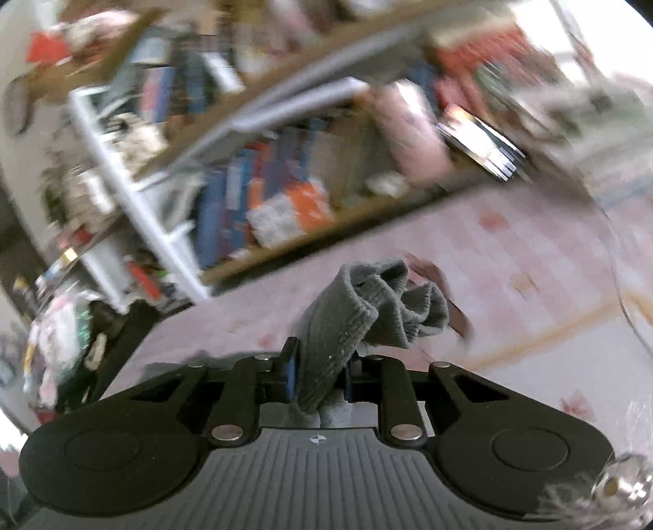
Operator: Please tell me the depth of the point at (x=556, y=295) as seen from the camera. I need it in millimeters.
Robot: 196mm from the camera.
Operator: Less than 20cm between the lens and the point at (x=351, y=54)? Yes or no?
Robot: no
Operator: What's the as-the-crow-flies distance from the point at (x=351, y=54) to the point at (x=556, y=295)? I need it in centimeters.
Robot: It comes to 52.4cm.
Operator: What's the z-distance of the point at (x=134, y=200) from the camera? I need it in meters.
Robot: Around 0.554m.
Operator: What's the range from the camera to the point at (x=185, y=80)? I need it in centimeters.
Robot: 49.0cm or so.
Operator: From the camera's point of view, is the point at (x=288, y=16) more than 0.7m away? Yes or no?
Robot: no
